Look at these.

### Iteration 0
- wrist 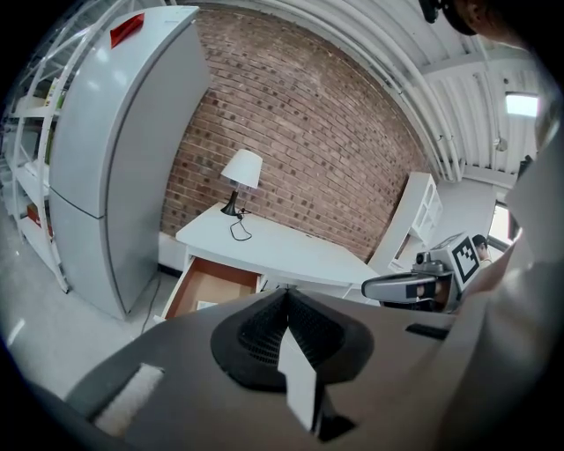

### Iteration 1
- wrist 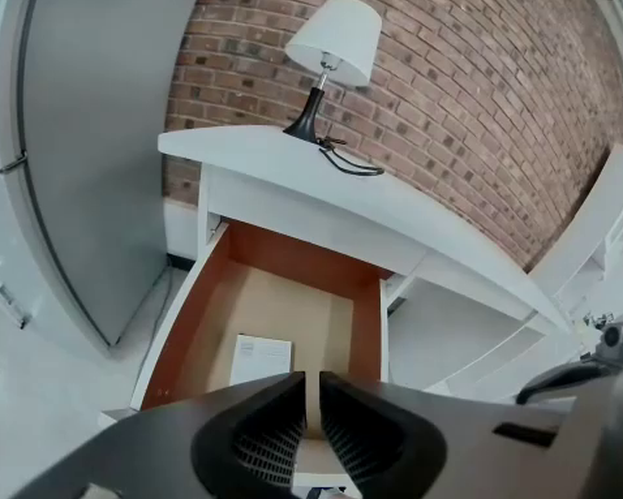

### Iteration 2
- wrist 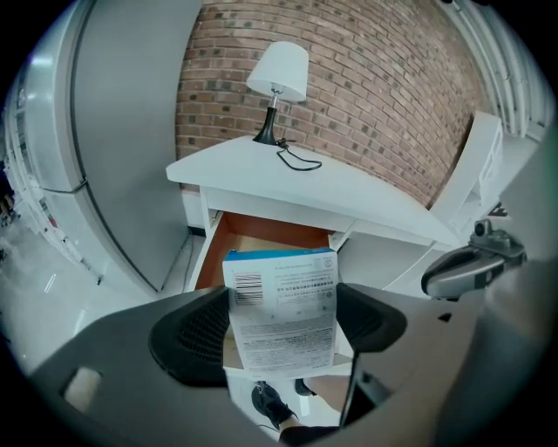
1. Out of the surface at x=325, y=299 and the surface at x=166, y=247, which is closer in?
the surface at x=325, y=299
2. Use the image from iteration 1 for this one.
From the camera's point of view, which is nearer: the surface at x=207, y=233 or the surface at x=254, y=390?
the surface at x=254, y=390
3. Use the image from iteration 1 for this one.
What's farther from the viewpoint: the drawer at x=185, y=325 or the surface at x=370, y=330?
the surface at x=370, y=330
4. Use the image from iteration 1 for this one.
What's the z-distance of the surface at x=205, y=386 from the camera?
about 23.1 centimeters
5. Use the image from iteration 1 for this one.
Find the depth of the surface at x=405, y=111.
about 61.2 centimeters
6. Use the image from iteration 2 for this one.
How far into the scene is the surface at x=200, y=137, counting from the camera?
about 57.9 centimeters
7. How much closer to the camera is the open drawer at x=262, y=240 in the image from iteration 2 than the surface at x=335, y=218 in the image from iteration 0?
81.1 centimeters
